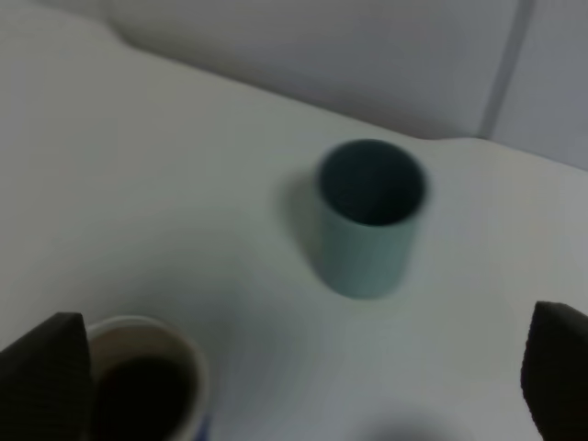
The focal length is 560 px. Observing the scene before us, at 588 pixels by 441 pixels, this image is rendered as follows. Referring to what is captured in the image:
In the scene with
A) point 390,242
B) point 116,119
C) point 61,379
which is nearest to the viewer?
point 61,379

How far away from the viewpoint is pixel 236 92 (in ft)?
1.82

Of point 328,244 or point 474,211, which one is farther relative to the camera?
point 474,211

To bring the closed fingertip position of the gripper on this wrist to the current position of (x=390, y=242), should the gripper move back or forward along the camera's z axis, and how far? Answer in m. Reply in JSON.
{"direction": "forward", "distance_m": 0.216}

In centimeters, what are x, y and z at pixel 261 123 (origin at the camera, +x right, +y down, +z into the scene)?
(-3.3, -9.2, 52.7)

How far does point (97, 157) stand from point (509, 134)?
1.179 feet

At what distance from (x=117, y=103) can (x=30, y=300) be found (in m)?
0.22

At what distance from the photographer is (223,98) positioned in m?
0.55

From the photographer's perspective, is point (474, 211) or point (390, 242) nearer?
point (390, 242)

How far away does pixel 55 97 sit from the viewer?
1.760 ft

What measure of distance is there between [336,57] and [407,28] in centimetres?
7.6

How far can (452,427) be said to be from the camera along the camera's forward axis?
348 millimetres

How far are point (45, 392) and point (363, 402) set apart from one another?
288mm

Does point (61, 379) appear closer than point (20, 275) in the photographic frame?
Yes

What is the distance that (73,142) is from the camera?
49.9 centimetres

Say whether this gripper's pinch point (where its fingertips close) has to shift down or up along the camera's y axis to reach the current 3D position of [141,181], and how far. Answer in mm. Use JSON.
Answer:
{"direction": "up", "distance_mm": 63}

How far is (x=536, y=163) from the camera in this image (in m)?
0.50

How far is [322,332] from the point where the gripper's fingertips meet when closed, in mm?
273

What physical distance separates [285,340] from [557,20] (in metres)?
0.30

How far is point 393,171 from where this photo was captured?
0.36m

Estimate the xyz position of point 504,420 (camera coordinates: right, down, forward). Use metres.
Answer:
(0.130, 0.124, 0.351)

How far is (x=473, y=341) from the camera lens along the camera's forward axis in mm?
386

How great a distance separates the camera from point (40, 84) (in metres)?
0.55

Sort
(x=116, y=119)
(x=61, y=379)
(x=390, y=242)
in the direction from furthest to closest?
(x=116, y=119)
(x=390, y=242)
(x=61, y=379)

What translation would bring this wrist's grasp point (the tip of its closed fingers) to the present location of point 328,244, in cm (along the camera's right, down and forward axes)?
(1.8, -1.5, 23.9)

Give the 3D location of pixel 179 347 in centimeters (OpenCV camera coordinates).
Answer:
(-6.6, 7.2, 31.9)

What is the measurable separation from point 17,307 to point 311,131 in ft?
0.93
